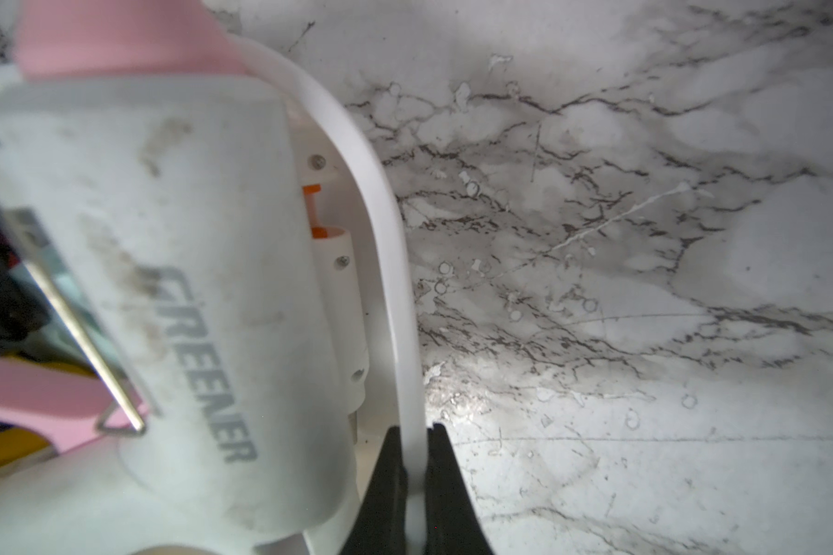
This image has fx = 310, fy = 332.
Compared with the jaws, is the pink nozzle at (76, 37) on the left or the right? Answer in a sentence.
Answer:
Relative to the end effector, the pink nozzle at (76, 37) falls on the left.
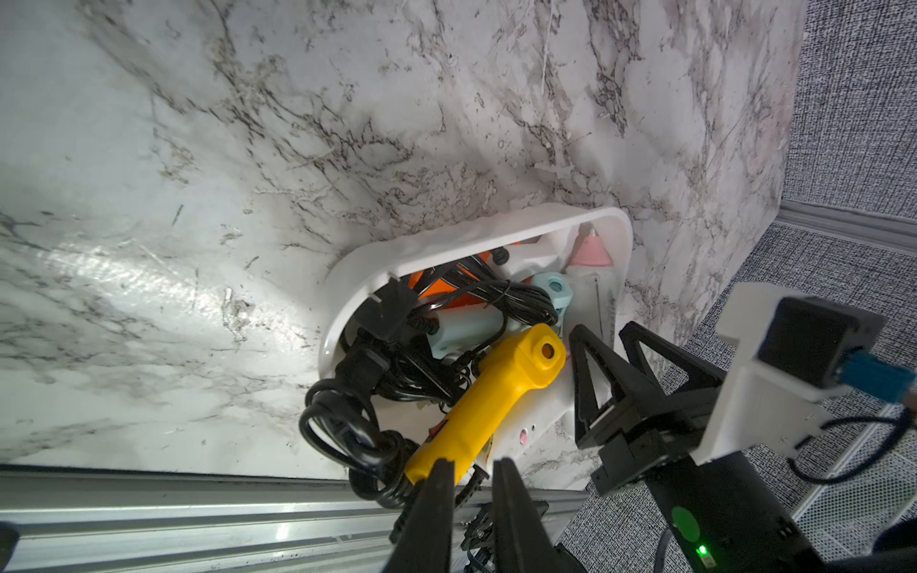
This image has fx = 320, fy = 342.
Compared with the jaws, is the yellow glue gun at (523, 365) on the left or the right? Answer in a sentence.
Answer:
Relative to the end effector, the yellow glue gun at (523, 365) falls on the right.
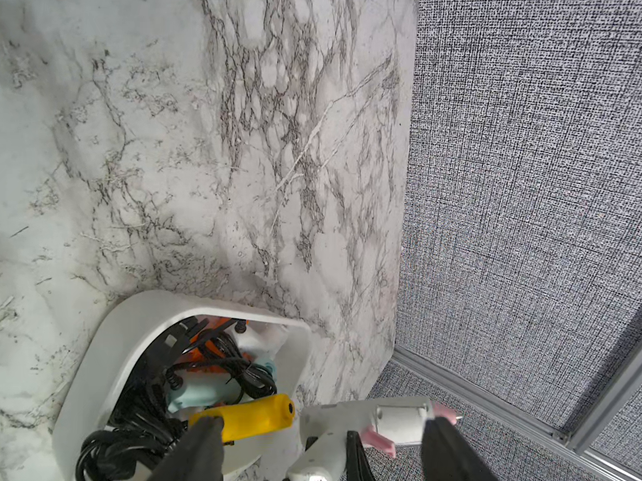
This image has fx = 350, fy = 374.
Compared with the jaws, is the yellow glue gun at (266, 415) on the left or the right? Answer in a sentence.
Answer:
Relative to the end effector, the yellow glue gun at (266, 415) falls on the left.
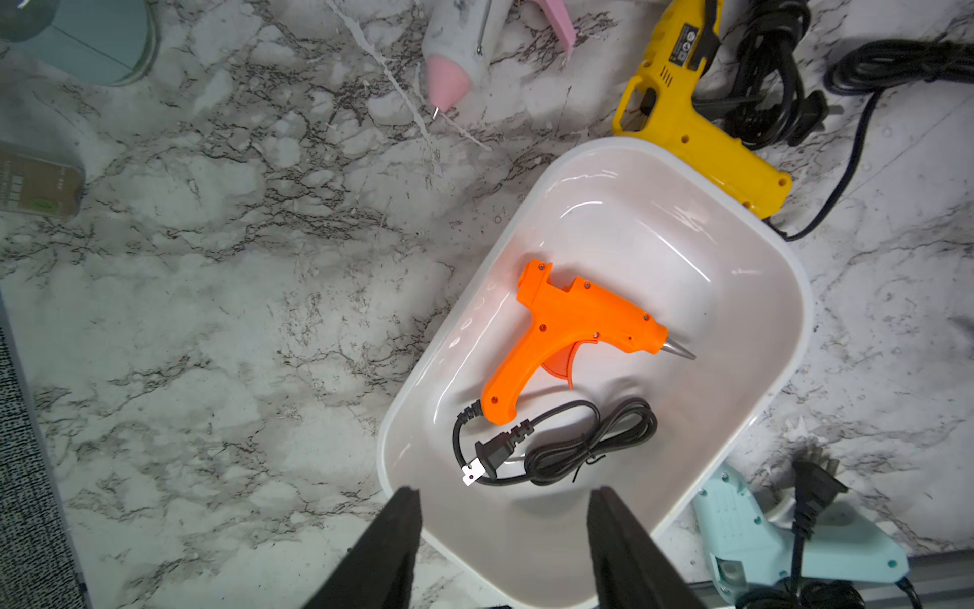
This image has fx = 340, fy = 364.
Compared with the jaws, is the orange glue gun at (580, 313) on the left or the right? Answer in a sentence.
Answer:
Relative to the end effector, the orange glue gun at (580, 313) falls on the right.
